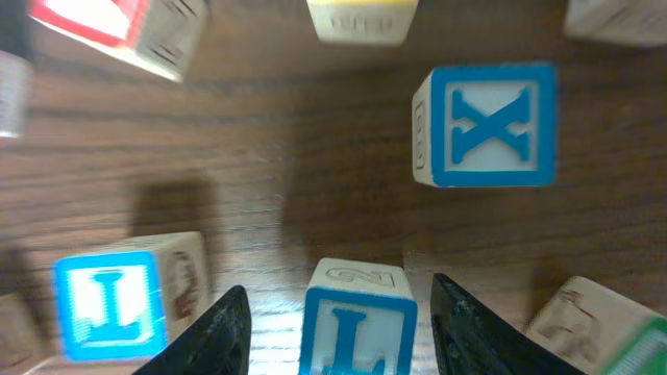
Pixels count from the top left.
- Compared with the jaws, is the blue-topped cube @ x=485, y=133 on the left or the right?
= right
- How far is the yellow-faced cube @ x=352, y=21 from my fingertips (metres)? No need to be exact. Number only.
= 0.08
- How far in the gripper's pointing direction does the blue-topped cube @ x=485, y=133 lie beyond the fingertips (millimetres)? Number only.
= 11
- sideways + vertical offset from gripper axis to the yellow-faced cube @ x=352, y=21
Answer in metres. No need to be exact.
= 0.01 to the right / 0.07 up
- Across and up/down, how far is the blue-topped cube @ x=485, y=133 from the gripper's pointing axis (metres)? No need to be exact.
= 0.04 to the right / 0.05 up
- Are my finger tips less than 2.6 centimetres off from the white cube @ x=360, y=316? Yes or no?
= Yes.
